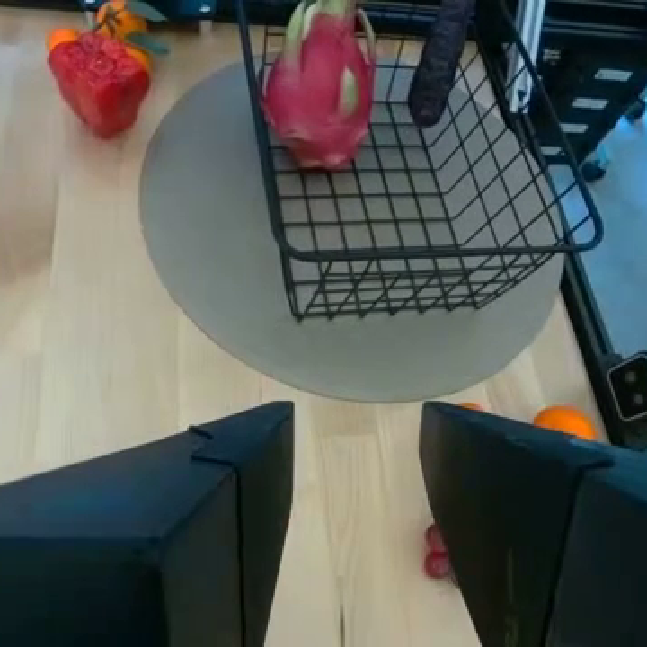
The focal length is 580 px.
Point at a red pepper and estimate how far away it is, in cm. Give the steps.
Position in the image: (101, 74)
Endpoints: (72, 107), (126, 52)
Span in the image = sqrt((126 - 72)^2 + (107 - 52)^2) = 77 px
Actual span: about 6.2 cm
Distance from the camera = focal length * actual span / span in the image = 580 * 6.2 / 77 = 46.7 cm
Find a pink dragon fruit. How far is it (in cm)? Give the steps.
Position in the image: (322, 74)
Endpoints: (266, 79), (372, 87)
Span in the image = sqrt((372 - 266)^2 + (87 - 79)^2) = 106 px
Actual span: about 8.4 cm
Distance from the camera = focal length * actual span / span in the image = 580 * 8.4 / 106 = 46.0 cm
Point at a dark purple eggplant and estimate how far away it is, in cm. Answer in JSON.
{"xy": [434, 79], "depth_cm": 49.4}
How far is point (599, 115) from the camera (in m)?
0.771
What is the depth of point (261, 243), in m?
0.485
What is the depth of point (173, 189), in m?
0.494
